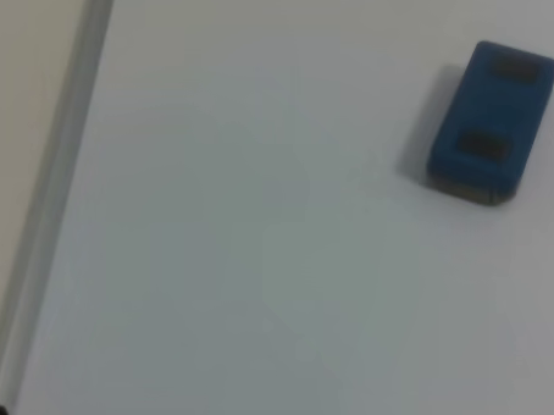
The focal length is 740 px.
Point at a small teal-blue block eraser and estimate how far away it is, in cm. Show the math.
Position in the image: (493, 121)
Endpoints: (449, 107), (535, 137)
Size in the image = sqrt((535 - 449)**2 + (137 - 107)**2) = 91 px
Actual size ~ 5.3 cm
Depth = focal length * actual size / size in the image = 740 * 5.3 / 91 = 43.1 cm
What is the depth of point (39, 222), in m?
0.46
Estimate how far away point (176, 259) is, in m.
0.44
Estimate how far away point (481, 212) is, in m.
0.45
